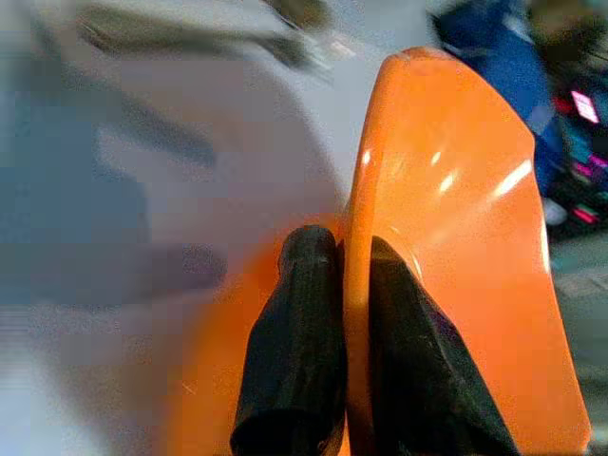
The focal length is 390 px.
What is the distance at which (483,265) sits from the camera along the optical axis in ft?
0.649

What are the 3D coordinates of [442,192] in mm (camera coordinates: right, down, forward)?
(64, -14, 179)

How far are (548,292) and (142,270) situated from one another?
19.2 centimetres

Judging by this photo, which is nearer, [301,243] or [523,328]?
[301,243]

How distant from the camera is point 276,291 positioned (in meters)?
0.070

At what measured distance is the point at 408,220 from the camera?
177 mm

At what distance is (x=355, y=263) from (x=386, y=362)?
18mm

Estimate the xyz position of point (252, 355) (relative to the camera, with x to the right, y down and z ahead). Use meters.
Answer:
(-0.008, 0.021, 0.062)

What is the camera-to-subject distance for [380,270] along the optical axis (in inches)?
2.79

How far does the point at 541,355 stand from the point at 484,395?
16.8 centimetres

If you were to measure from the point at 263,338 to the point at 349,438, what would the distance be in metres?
0.021

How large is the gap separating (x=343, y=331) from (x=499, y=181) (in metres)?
0.161

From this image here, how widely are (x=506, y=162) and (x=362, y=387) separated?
0.524 ft

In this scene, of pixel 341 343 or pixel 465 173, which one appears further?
pixel 465 173

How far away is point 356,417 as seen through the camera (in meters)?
0.063

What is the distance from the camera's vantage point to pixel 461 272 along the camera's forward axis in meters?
0.195

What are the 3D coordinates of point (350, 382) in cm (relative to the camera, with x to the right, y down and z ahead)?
(0.8, 2.7, 6.4)

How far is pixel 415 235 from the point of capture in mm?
183

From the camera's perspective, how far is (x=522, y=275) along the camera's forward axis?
19.7 cm

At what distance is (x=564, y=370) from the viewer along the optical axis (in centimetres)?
18.9

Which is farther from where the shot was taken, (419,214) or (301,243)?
(419,214)
